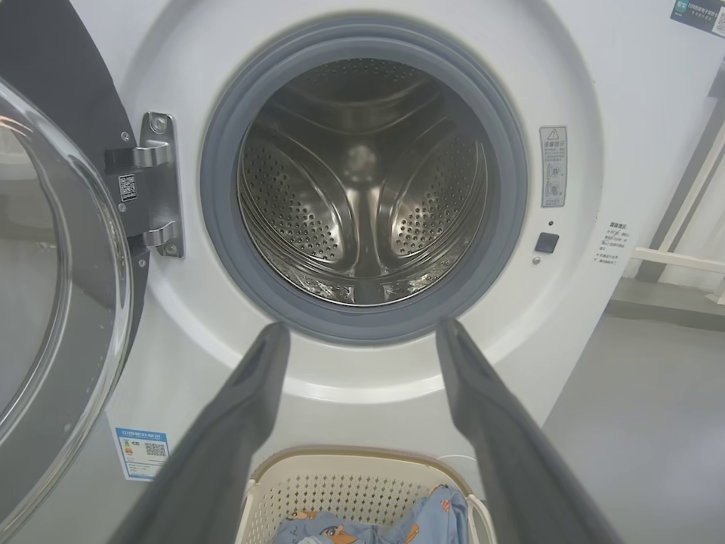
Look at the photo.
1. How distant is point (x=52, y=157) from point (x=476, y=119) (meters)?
0.344
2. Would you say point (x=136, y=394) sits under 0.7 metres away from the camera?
Yes
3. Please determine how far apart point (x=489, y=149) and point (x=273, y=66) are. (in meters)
0.223
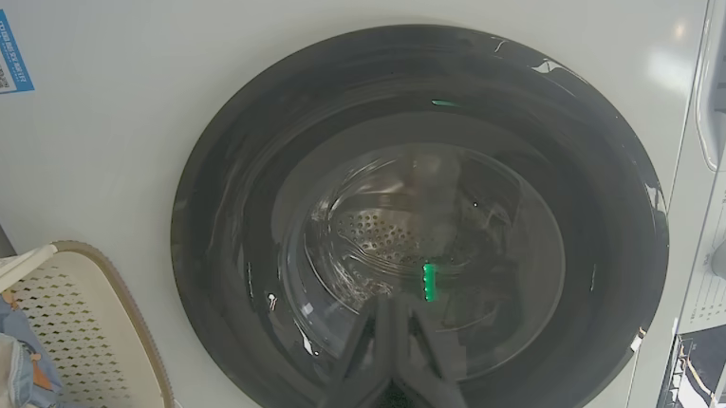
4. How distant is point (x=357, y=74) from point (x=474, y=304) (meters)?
0.303
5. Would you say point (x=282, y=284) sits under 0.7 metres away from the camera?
Yes
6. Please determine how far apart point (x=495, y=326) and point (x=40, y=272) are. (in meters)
0.510
